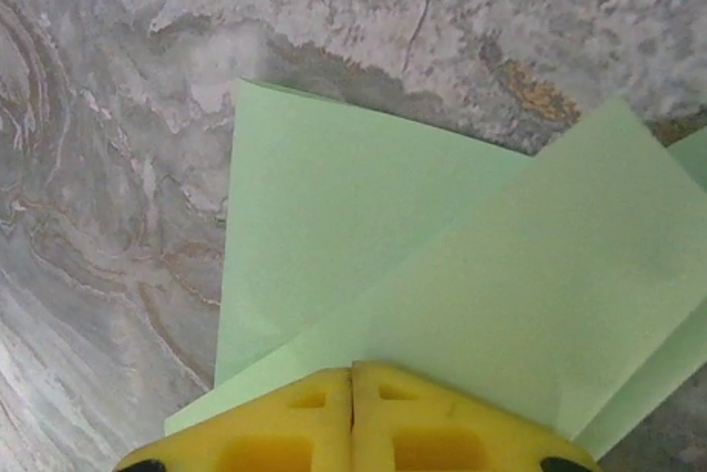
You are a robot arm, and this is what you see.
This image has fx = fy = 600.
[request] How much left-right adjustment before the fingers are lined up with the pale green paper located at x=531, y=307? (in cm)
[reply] 2.1 cm right
